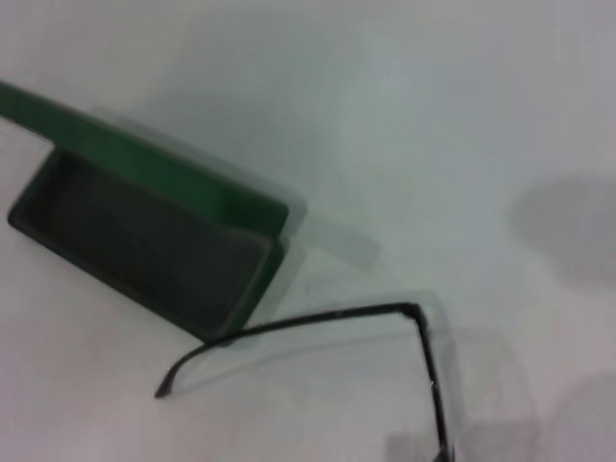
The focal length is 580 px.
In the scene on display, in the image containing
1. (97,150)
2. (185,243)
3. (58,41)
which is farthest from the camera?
(58,41)

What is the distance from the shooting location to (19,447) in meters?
0.321

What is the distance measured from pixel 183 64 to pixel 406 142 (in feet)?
0.542

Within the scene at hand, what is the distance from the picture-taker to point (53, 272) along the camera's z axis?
0.357 metres

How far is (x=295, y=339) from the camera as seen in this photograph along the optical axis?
0.308 meters

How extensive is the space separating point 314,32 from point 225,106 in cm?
7.5

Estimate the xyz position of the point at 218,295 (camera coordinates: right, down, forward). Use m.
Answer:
(-0.052, 0.034, 0.314)

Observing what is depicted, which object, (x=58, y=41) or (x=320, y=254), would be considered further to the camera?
(x=58, y=41)

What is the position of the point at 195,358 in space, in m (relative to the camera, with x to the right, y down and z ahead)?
(-0.064, 0.068, 0.316)

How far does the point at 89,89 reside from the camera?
40.4 centimetres

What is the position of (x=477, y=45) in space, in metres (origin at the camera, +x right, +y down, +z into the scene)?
(0.096, -0.110, 0.344)

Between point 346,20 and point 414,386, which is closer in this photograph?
point 414,386

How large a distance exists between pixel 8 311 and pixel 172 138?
144 millimetres

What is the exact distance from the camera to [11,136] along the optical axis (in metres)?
0.406

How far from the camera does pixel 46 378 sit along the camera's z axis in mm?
332

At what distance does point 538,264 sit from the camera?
0.961ft

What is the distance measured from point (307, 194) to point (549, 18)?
172 millimetres

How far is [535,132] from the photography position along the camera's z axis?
317mm

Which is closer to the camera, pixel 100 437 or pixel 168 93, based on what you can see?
pixel 100 437

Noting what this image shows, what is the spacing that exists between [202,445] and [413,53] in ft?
0.826

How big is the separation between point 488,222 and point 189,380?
0.179 metres

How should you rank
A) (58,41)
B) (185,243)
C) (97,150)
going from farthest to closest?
(58,41) > (185,243) > (97,150)

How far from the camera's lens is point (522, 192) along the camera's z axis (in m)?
0.308
